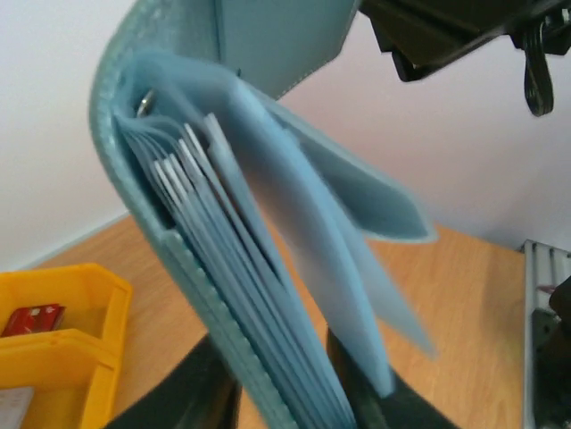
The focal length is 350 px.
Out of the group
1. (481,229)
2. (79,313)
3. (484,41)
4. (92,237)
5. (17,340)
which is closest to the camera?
(484,41)

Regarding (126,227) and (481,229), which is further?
(481,229)

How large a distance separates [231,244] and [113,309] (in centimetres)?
45.8

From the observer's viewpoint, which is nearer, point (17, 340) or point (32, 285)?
point (17, 340)

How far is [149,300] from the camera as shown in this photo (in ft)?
1.71

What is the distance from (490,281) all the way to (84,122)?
0.75 meters

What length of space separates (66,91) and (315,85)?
0.49m

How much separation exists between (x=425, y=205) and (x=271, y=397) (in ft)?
2.54

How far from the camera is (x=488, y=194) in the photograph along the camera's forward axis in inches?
27.40

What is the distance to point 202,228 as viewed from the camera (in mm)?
63

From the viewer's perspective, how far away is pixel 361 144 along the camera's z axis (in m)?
0.79

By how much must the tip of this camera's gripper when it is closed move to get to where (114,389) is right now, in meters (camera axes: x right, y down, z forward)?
(-0.184, 0.159, 0.281)

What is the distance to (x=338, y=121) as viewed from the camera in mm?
795

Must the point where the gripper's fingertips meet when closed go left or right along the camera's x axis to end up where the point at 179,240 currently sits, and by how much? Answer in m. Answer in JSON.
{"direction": "left", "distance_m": 0.019}

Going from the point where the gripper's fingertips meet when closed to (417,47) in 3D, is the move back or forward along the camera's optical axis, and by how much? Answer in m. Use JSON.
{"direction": "forward", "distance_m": 0.041}

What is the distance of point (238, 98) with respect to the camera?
0.234 ft

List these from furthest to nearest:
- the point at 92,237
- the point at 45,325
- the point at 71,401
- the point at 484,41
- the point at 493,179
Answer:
the point at 493,179 > the point at 92,237 > the point at 45,325 > the point at 71,401 > the point at 484,41

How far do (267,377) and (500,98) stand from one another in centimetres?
71.4

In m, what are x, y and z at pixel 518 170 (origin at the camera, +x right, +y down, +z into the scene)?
(0.444, -0.078, 0.650)

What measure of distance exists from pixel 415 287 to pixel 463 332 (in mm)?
100

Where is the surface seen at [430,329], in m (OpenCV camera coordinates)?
(0.217, 0.172, 0.509)

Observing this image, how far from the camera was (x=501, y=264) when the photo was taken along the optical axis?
645 mm

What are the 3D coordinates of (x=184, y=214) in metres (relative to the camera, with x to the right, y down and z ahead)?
(-0.018, 0.001, 0.064)

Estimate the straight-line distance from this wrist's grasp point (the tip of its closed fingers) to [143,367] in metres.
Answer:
0.41

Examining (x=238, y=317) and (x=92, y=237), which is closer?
(x=238, y=317)

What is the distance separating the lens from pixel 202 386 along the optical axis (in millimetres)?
62

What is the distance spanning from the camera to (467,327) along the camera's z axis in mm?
514
